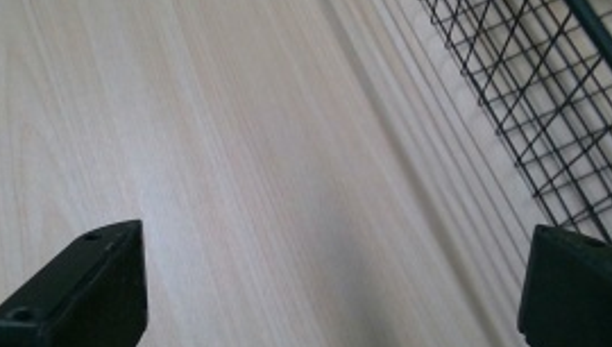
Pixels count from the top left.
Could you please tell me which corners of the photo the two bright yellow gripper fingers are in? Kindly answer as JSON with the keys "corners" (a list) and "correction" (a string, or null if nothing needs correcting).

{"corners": ["bottom left", "bottom right"], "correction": "The gripper fingers are black, not bright yellow."}

From this vantage point, how far off is the basket at column 599, row 98? A rough figure will do.

19 cm, roughly.

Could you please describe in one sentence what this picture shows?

The picture shows a pale surface with a wood-grain pattern, part of a dark wire mesh object that looks like a basket in the upper right, and two dark gripper fingers at the bottom corners.

What's the distance to pixel column 207, row 309 from the camera position? A rough figure will do.

About 18 cm from the camera.

Which is the closer of the two, pixel column 443, row 336 or pixel column 320, row 144?

Pixel column 443, row 336 is nearer the lens.

From the camera, how far is pixel column 302, row 162? A rough figure will do.

About 19 cm.

